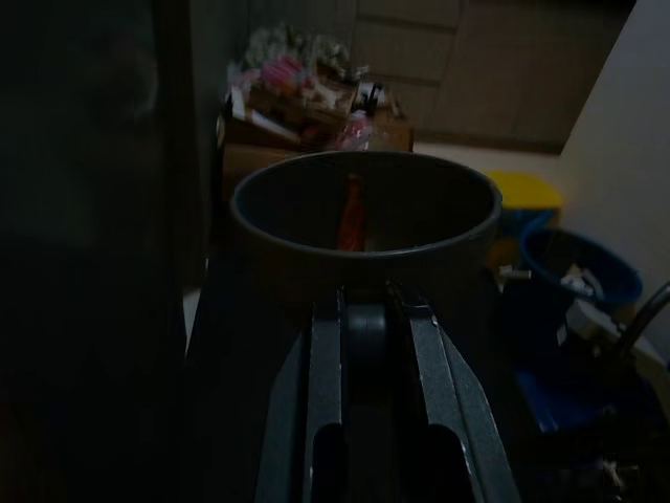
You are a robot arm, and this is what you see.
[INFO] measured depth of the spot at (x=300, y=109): 44.6 inches.
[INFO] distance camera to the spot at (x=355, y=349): 3.6 inches.
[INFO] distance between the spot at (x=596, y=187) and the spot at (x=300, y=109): 31.2 inches.
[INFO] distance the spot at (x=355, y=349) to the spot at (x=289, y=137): 43.1 inches.
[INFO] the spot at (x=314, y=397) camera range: 2.8 inches.
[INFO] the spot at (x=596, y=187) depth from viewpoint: 42.8 inches.
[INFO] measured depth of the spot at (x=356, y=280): 4.6 inches.
